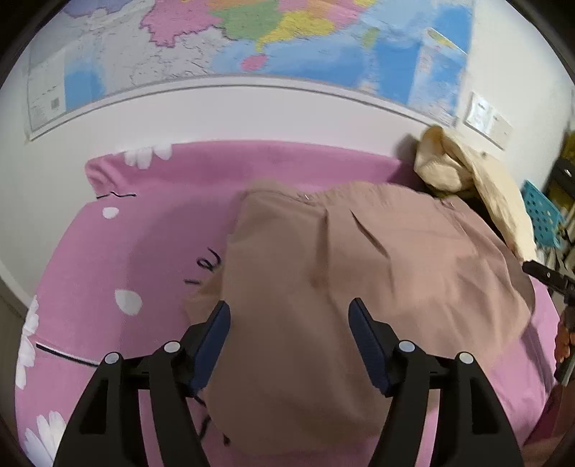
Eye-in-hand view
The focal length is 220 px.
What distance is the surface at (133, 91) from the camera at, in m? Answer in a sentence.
Along the camera's viewing axis, the surface at (133, 91) is 0.220 m out.
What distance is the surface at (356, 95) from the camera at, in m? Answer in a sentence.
Along the camera's viewing axis, the surface at (356, 95) is 0.290 m out.
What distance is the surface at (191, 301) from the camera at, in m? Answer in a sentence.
Along the camera's viewing axis, the surface at (191, 301) is 0.167 m out.
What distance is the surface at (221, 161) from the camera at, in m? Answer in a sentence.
Along the camera's viewing axis, the surface at (221, 161) is 0.320 m out.
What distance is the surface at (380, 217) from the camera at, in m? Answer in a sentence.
Along the camera's viewing axis, the surface at (380, 217) is 0.222 m out.
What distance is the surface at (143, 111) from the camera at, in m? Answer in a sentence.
Along the camera's viewing axis, the surface at (143, 111) is 0.248 m out.
